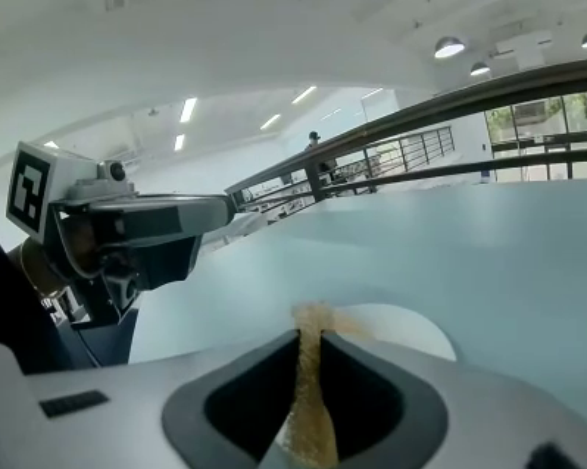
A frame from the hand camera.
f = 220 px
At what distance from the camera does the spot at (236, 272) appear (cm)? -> The camera is 49.9 centimeters from the spot at (236, 272).
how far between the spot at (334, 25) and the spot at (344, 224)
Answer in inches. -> approx 164.4 inches
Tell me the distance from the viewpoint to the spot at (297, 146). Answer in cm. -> Depth: 640.9 centimeters.
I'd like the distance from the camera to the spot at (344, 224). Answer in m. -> The spot at (344, 224) sits about 0.569 meters away.
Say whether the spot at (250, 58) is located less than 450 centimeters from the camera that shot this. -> yes
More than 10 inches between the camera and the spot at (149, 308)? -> yes
